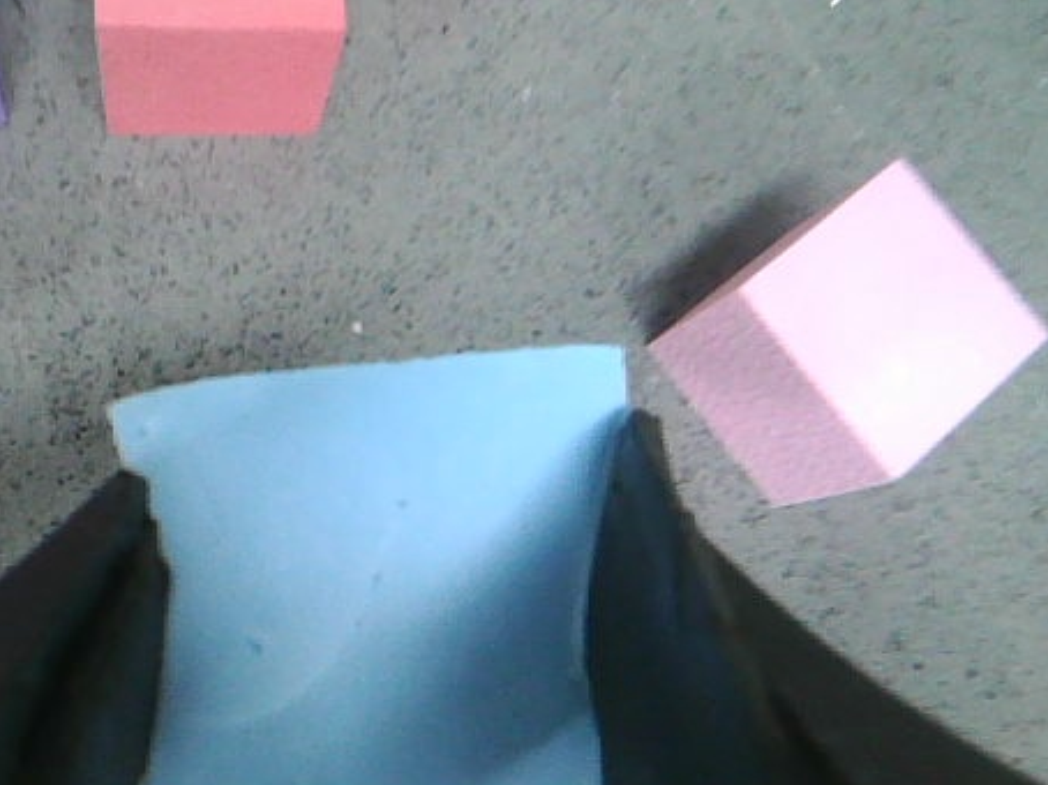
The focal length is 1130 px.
Input: How wide is the block @ (834, 361), so I know how far to open the claw?
Output: ~8.3 cm
